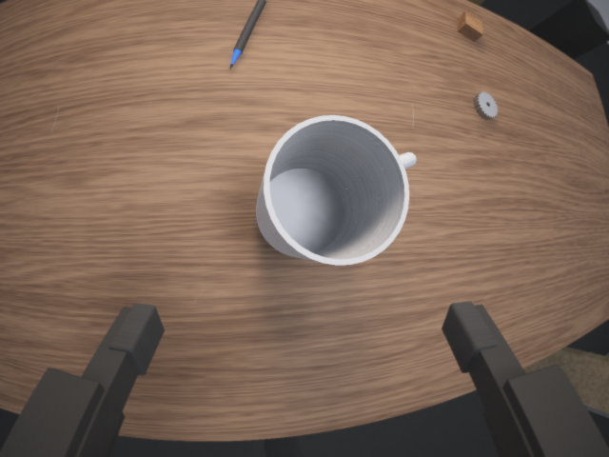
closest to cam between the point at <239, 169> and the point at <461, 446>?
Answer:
the point at <239, 169>
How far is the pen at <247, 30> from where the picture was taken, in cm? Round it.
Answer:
roughly 26 centimeters
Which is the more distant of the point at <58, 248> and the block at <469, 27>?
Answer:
the block at <469, 27>
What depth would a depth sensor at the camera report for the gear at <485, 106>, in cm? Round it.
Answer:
roughly 31 centimeters
